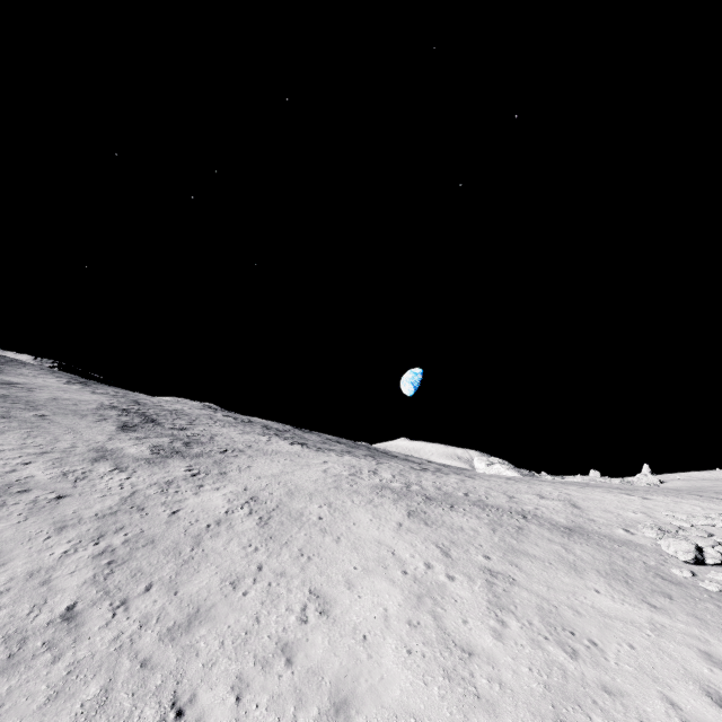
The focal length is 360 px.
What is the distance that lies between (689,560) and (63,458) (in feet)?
93.7

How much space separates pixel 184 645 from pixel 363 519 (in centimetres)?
942

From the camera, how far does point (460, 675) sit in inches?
297

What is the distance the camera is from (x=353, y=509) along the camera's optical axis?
17.7m

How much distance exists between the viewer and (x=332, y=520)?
15.9 meters

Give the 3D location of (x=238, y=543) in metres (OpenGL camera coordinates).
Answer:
(-4.37, -6.50, -12.88)

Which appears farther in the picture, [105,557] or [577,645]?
[105,557]

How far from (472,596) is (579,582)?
12.4ft

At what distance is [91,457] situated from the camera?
68.3 feet

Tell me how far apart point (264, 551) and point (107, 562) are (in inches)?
180

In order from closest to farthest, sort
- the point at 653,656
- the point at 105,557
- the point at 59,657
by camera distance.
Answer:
the point at 59,657
the point at 653,656
the point at 105,557

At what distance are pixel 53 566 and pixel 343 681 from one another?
348 inches

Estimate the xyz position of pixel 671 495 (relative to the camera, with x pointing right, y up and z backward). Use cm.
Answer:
(2029, -880, -2356)

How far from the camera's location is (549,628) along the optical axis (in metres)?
9.07

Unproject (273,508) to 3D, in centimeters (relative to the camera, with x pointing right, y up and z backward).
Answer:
(-408, -686, -1683)

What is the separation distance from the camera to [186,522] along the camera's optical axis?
1409cm

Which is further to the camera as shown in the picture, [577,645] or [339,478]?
[339,478]

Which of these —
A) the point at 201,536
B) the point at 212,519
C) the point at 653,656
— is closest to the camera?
the point at 653,656

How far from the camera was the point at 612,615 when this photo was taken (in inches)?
380

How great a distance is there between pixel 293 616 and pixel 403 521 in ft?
26.6

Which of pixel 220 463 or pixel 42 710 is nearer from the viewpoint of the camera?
pixel 42 710

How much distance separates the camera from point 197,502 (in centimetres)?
1634

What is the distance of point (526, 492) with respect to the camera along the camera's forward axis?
78.5 feet
